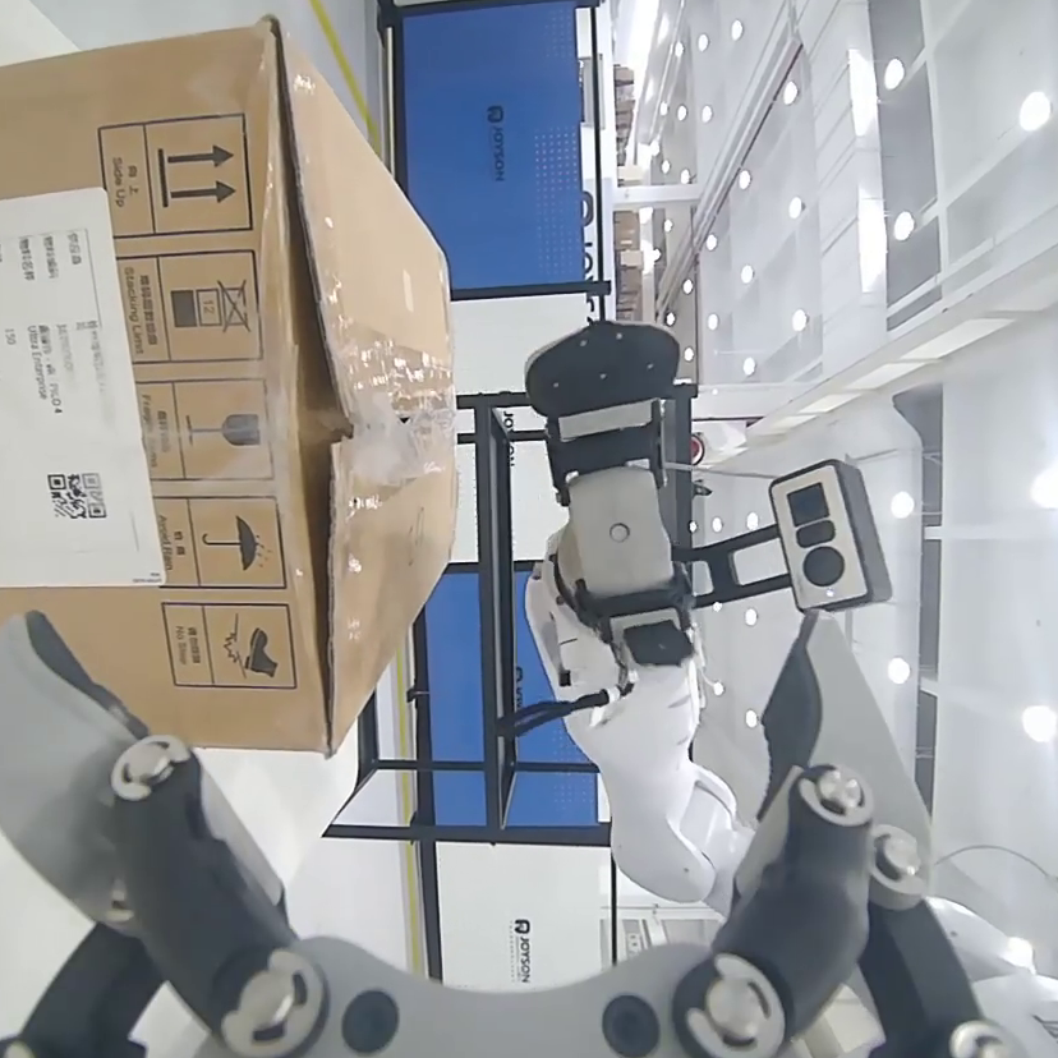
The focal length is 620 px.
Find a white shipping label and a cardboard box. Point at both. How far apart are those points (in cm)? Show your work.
White shipping label: at (33, 399), depth ~ 19.8 cm
Cardboard box: at (105, 419), depth ~ 19.8 cm
Offset in the image plane ~ 2.6 cm
Depth offset = 19.8 - 19.8 = 0.0 cm
Straight-line distance = sqrt(offset in the image plane**2 + depth offset**2) = sqrt(2.6**2 + 0.0**2) = 2.6 cm
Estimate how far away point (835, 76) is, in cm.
397.7
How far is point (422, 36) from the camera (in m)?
2.890
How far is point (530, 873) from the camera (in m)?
3.322
